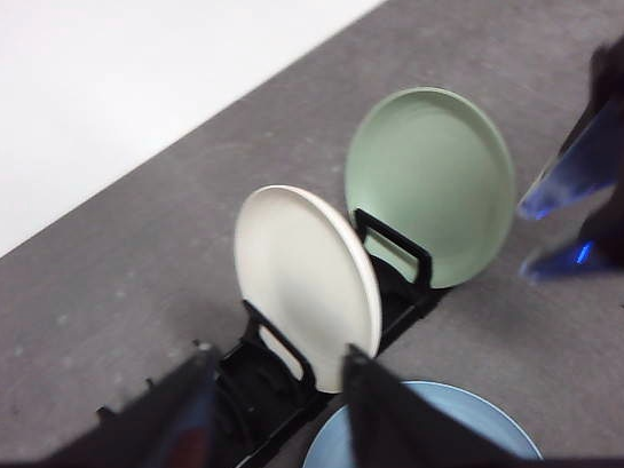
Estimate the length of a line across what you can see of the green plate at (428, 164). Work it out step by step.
Real size ≈ 18.4 cm
Opposite edges: (366, 117), (503, 240)
Apparent size = √((503 - 366)² + (240 - 117)²) = 184 px
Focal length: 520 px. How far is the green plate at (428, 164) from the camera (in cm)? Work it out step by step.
Depth = focal length · real size / apparent size = 520 · 18.4 / 184 = 52.0 cm
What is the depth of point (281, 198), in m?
0.47
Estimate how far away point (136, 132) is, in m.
0.83
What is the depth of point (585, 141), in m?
0.27
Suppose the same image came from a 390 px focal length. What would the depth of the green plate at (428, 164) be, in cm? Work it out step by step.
Depth = focal length · real size / apparent size = 390 · 18.4 / 184 = 39.0 cm
